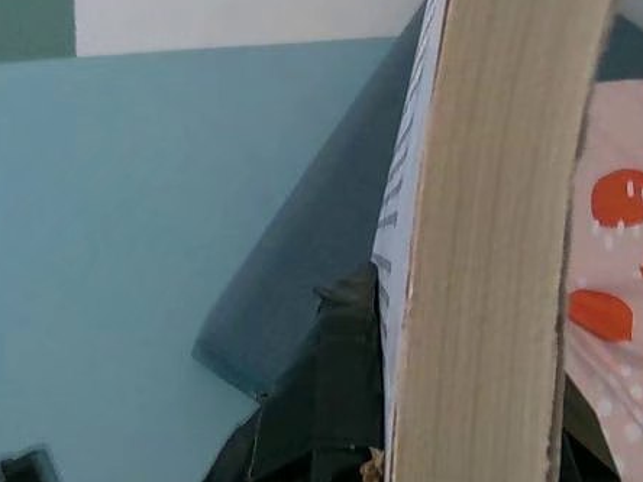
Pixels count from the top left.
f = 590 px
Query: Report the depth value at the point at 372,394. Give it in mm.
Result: 72 mm
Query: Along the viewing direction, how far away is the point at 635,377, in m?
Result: 0.480 m
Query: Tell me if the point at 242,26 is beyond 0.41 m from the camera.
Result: Yes
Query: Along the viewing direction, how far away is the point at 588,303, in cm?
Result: 53.1 cm
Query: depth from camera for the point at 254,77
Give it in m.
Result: 0.848 m
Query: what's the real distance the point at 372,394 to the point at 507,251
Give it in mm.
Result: 24 mm
